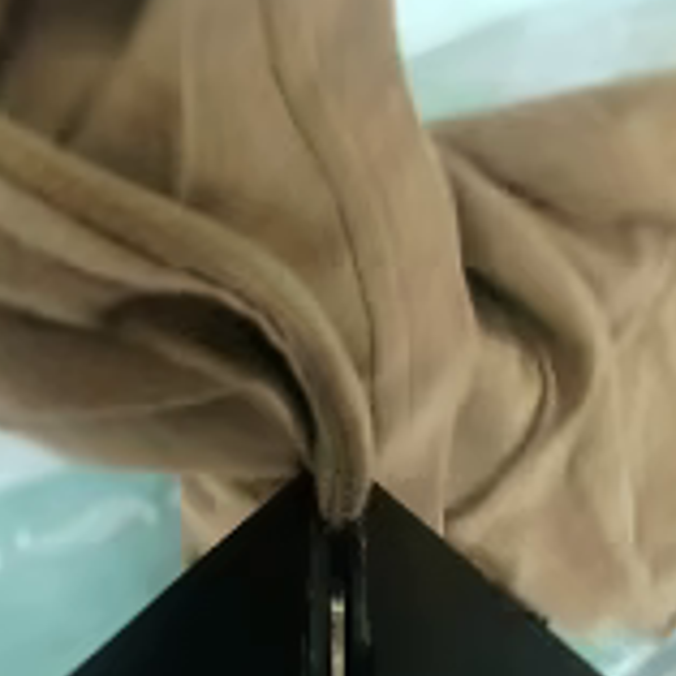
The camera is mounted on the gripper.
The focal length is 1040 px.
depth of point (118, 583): 0.235 m
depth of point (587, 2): 0.231 m
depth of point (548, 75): 0.236 m
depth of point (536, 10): 0.222 m
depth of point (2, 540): 0.205 m
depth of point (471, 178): 0.221 m
